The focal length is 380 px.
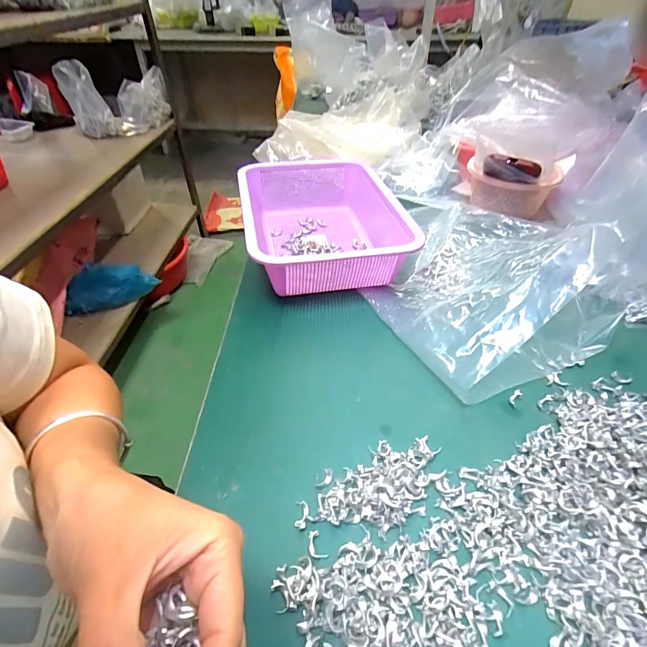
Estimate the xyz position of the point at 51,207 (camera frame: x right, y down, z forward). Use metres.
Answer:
(-0.788, -0.336, 1.088)

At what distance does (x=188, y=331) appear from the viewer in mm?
1409

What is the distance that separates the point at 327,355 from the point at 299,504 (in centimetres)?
16.1

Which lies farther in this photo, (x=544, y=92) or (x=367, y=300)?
(x=544, y=92)

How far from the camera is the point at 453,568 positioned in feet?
0.899

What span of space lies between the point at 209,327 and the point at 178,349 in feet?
0.449

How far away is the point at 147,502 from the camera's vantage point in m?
0.168

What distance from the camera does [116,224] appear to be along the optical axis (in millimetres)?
1596

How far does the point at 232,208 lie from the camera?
6.958 ft

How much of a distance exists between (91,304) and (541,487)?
1.291 metres

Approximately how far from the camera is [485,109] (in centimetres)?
71.1

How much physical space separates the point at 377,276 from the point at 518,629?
1.208ft

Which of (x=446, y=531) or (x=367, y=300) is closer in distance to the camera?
(x=446, y=531)

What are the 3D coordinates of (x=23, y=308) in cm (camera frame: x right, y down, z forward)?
(-22.2, -1.1, 27.8)

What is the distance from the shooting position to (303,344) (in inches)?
17.00

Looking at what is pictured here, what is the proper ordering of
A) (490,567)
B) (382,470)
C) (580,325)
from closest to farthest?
(490,567) < (382,470) < (580,325)

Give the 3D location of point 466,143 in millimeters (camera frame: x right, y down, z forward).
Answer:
(268, -336, 703)

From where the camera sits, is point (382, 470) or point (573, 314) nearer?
point (382, 470)

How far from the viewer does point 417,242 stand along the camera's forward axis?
465mm

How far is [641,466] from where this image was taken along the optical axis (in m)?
0.307

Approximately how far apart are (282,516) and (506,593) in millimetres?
170

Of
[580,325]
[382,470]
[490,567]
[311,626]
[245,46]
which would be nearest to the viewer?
[311,626]

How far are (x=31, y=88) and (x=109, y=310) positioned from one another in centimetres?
102.3
